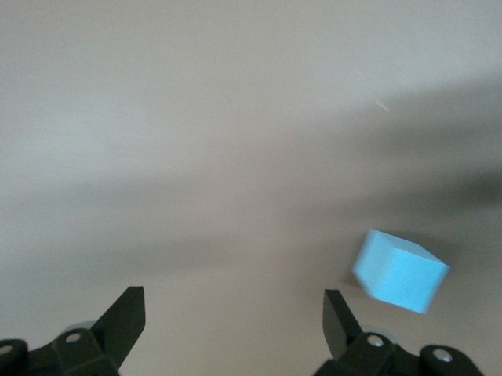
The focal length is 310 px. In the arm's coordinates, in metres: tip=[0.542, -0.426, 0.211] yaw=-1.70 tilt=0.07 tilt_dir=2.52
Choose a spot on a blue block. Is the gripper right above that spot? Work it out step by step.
Blue block: pixel (400, 271)
Going straight down, the gripper lands at: (250, 218)
Gap right in the image ~ 0.149 m
Gap up in the image ~ -0.039 m
Image right, in the arm's axes = (cos(yaw), sin(yaw)) = (cos(-1.70), sin(-1.70)) = (-0.129, -0.992)
Image up, in the arm's axes = (-sin(yaw), cos(yaw)) = (0.992, -0.129)
Move = gap right * image right + gap up * image up = 0.149 * (-0.129, -0.992) + (-0.039) * (0.992, -0.129) = (-0.058, -0.143) m
New position = tip + move = (0.542, -0.426) + (-0.058, -0.143) = (0.484, -0.569) m
Distance to move = sqrt((-0.058)**2 + (-0.143)**2) = 0.154 m
Lined up (within 0.02 m)? 0.154 >= 0.02, so no
